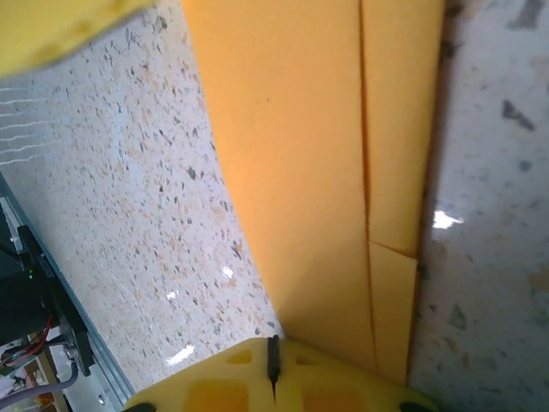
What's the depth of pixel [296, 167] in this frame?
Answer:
I'd estimate 7 centimetres.
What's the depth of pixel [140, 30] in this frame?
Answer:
I'd estimate 10 centimetres.
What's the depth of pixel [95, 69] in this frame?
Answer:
I'd estimate 14 centimetres.
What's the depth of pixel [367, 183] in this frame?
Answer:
I'd estimate 6 centimetres.
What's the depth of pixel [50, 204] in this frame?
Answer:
I'd estimate 29 centimetres.
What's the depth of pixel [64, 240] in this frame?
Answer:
I'd estimate 29 centimetres.
